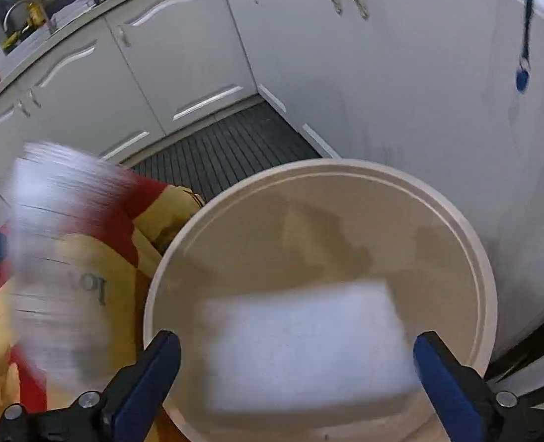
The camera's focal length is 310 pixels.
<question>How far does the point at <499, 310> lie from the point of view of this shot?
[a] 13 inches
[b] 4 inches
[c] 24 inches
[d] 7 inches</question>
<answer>[a] 13 inches</answer>
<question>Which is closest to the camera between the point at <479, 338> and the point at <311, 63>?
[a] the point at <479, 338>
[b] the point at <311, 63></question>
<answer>[a] the point at <479, 338></answer>
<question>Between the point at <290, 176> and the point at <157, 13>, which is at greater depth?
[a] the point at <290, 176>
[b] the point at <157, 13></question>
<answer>[b] the point at <157, 13></answer>
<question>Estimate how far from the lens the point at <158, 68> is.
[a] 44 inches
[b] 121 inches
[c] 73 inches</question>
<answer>[a] 44 inches</answer>
